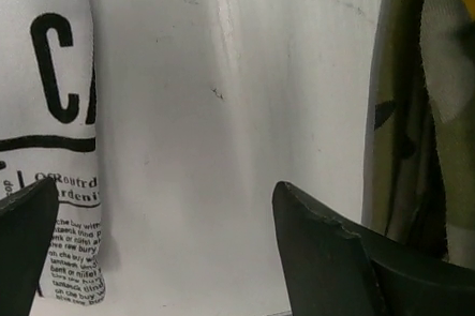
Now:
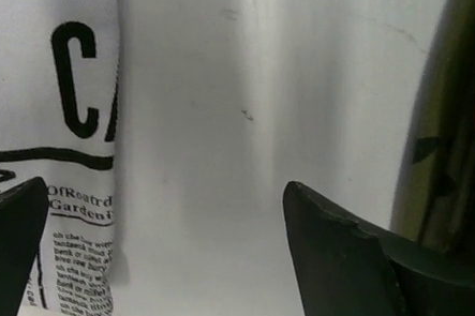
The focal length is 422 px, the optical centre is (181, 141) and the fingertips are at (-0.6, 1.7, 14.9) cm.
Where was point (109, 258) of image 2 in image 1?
[98, 239]
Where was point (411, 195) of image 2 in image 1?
[377, 160]
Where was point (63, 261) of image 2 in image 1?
[55, 247]
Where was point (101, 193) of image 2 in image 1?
[86, 175]
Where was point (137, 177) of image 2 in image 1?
[119, 157]
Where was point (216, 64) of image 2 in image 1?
[183, 47]
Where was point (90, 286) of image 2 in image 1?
[82, 268]
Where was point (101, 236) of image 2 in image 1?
[89, 217]
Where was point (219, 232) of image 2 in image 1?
[201, 209]
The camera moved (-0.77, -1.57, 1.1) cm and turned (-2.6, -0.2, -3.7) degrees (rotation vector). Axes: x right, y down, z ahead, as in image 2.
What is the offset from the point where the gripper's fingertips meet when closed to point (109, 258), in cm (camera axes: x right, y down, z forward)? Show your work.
In image 1: (98, 239)
Lens distortion: small
With the camera's turn undone = (98, 239) rotated by (2.6, 0.2, 3.7) degrees = (95, 214)
Parallax in y = 214 − 258 = -44 px
Pixels from centre = 214 − 141 = 73 px
Depth = (focal length × move down − pixels from centre × move ahead) / parallax = (422 × (-1.57) − 73 × 1.1) / (-44) = (-662.54 − 80.3) / (-44) = -742.84 / (-44) = 16.9 cm
Right of the camera = (x − centre x) × depth / focal length = (109 − 181) × 16.9 / 422 = -2.9 cm
Down from the camera = (y − centre y) × depth / focal length = (258 − 141) × 16.9 / 422 = 4.7 cm
From the fingertips = (right, down, depth) − fingertips = (-2.9, 4.7, 16.9) − (-0.6, 1.7, 14.9) = (-2.3, 3.0, 2.0) cm
Between the fingers? no
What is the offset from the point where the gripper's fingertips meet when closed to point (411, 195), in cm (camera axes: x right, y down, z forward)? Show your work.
In image 1: (377, 160)
Lens distortion: small
With the camera's turn undone = (377, 160) rotated by (2.6, 0.2, 3.7) degrees = (377, 154)
Parallax in y = 154 − 195 = -41 px
Pixels from centre = 154 − 141 = 13 px
Depth = (focal length × move down − pixels from centre × move ahead) / parallax = (422 × (-1.57) − 13 × 1.1) / (-41) = (-662.54 − 14.3) / (-41) = -676.84 / (-41) = 16.5 cm
Right of the camera = (x − centre x) × depth / focal length = (411 − 181) × 16.5 / 422 = 9.0 cm
Down from the camera = (y − centre y) × depth / focal length = (195 − 141) × 16.5 / 422 = 2.1 cm
From the fingertips = (right, down, depth) − fingertips = (9.0, 2.1, 16.5) − (-0.6, 1.7, 14.9) = (9.6, 0.4, 1.6) cm
Between the fingers? no
